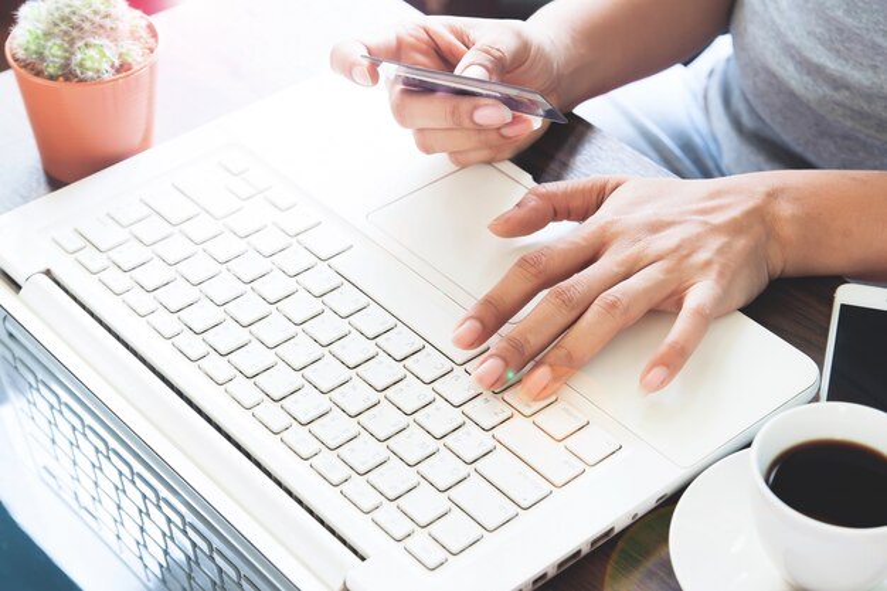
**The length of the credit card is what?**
3.7 inches.

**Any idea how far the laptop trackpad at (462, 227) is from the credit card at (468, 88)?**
2.5 inches.

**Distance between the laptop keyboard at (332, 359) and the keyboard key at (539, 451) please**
3.9 inches.

